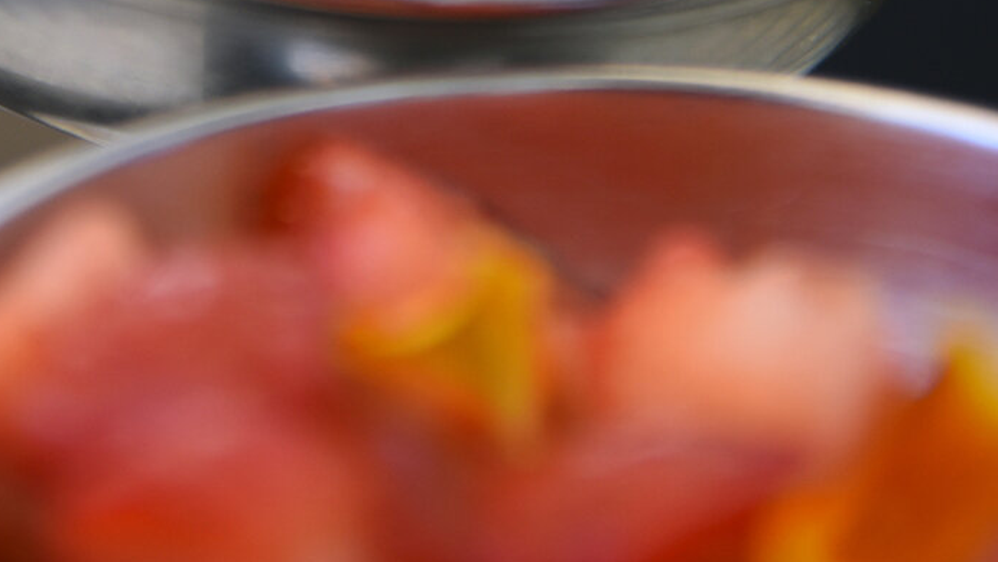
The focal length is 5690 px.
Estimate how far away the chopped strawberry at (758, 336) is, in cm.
39.8
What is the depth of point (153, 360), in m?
0.39
